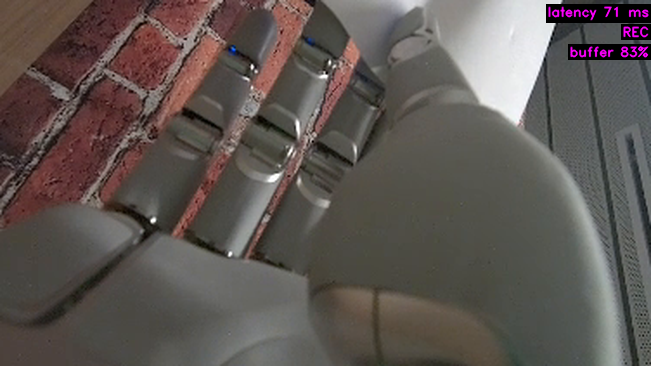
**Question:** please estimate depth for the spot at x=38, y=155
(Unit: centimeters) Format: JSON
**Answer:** {"estimate_cm": 39.3}

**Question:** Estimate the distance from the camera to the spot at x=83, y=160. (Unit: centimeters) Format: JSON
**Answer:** {"estimate_cm": 41.3}

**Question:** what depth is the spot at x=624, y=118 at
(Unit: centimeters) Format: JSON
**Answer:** {"estimate_cm": 153.1}

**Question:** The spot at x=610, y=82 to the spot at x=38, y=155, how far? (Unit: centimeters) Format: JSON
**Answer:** {"estimate_cm": 200.8}

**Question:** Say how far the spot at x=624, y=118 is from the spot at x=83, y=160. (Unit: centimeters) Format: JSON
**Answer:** {"estimate_cm": 183.5}

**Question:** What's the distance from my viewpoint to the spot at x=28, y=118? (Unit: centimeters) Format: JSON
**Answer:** {"estimate_cm": 39.6}

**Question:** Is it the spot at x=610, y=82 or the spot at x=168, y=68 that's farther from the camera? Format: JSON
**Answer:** {"estimate": "spot at x=610, y=82"}

